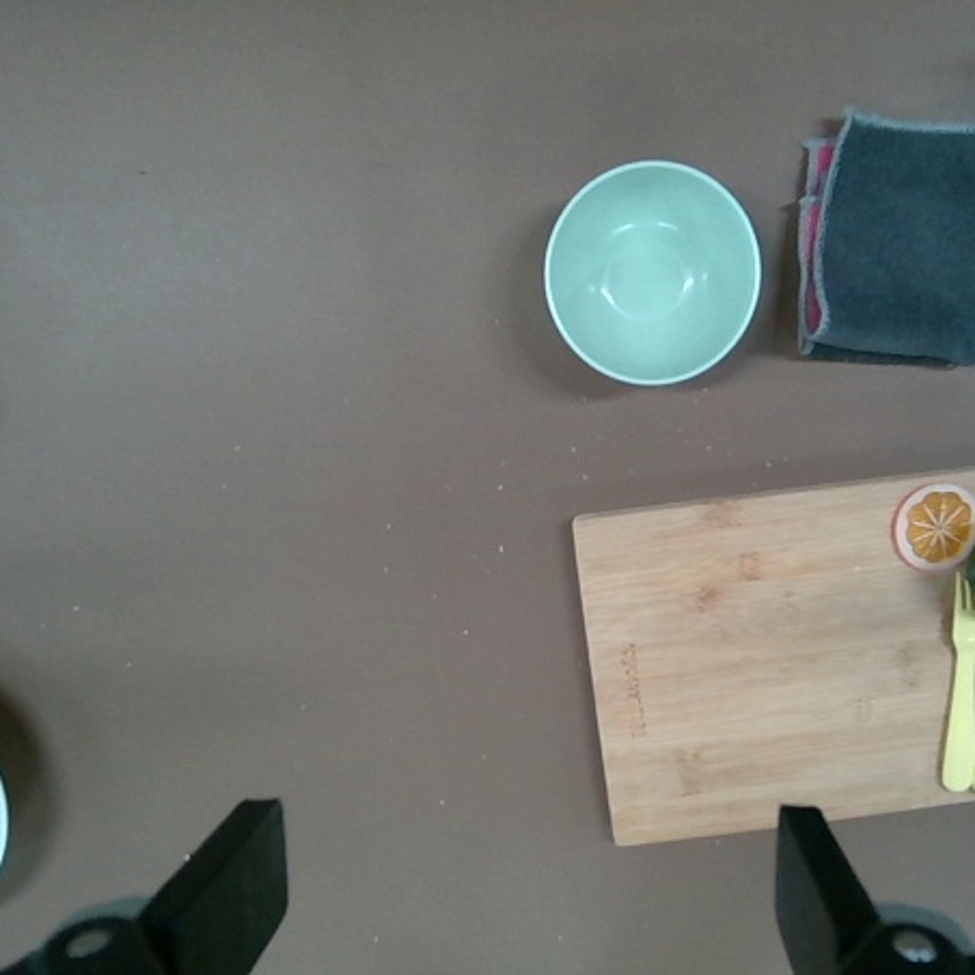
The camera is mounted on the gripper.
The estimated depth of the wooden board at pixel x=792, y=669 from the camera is 55.9 cm.
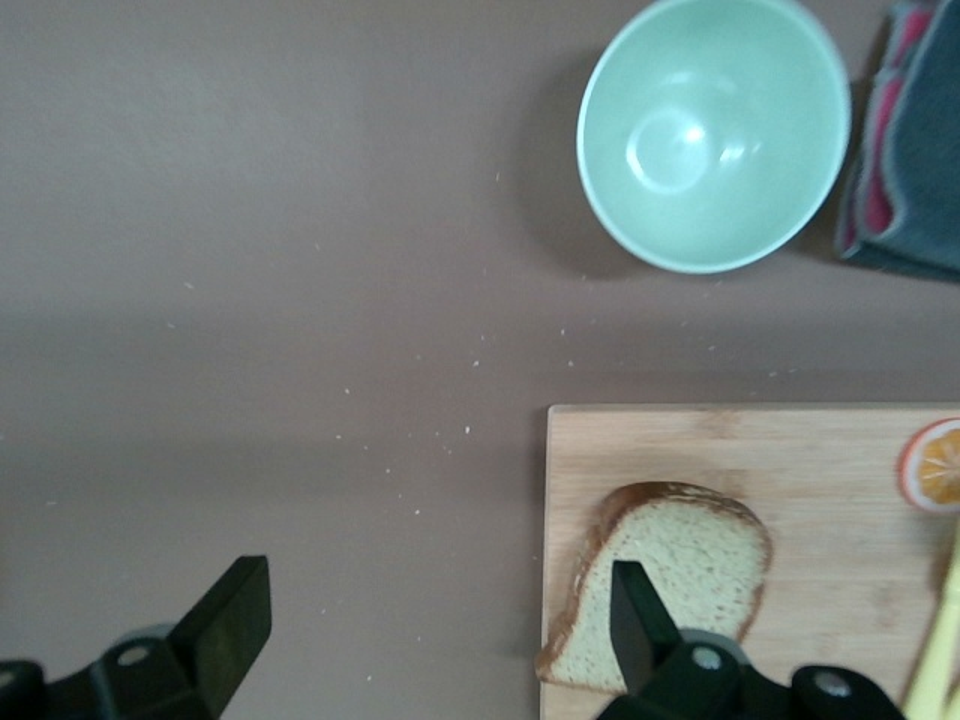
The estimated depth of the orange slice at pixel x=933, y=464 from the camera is 33.2 cm.
